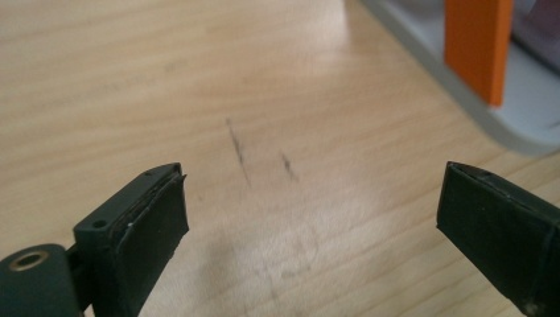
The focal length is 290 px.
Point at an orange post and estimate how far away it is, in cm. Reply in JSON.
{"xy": [477, 17], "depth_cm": 13.7}
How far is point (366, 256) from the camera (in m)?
0.123
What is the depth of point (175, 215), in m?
0.083
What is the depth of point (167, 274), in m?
0.120
